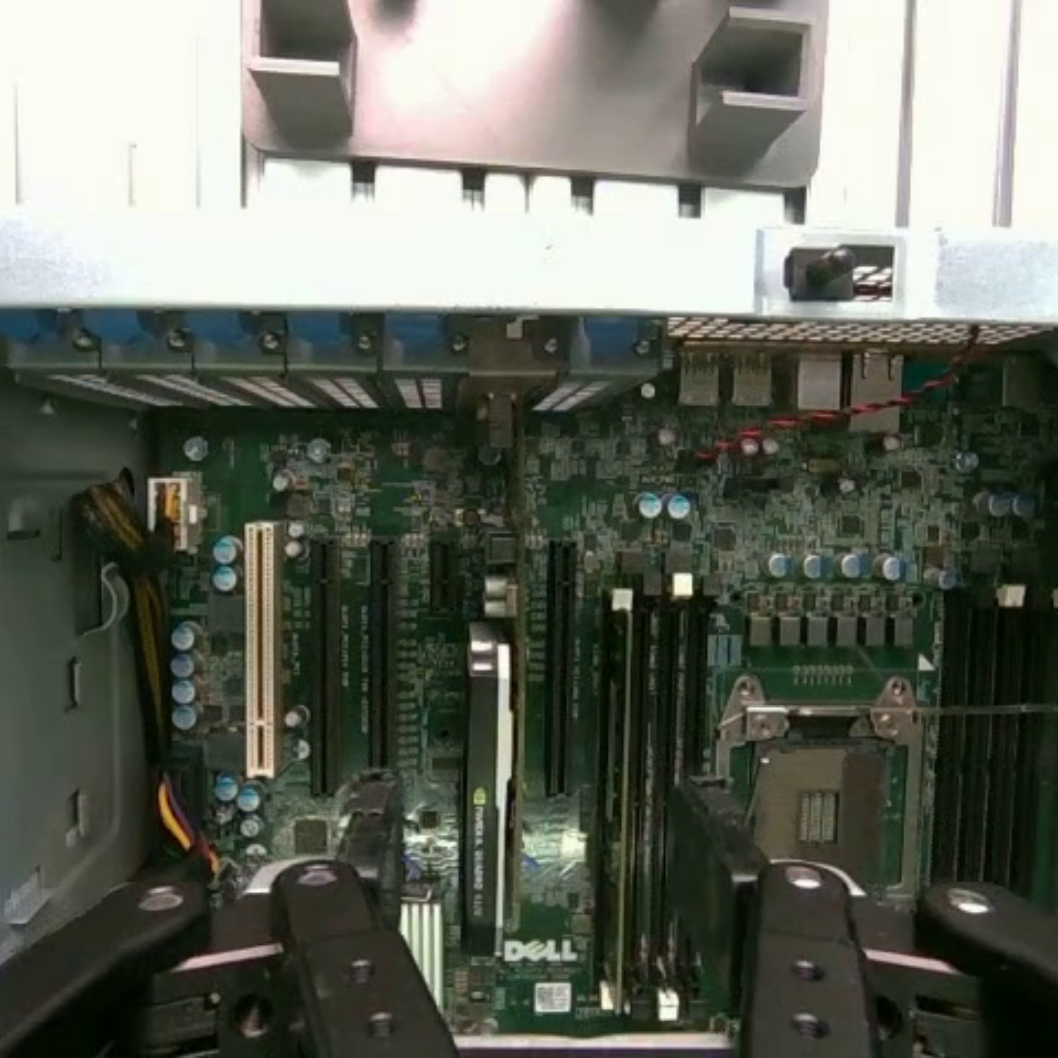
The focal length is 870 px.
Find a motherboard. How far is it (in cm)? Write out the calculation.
Location: (549, 616)
Edges: (175, 739), (1054, 653)
Span in the image = √((1054 − 175)² + (739 − 653)²) = 883 px
Actual span ≈ 31.5 cm
Depth = focal length × actual span ÷ span in the image = 870 × 31.5 ÷ 883 = 31.0 cm
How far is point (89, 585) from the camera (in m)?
0.252
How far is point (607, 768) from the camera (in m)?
0.307
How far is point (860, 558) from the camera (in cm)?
30.6
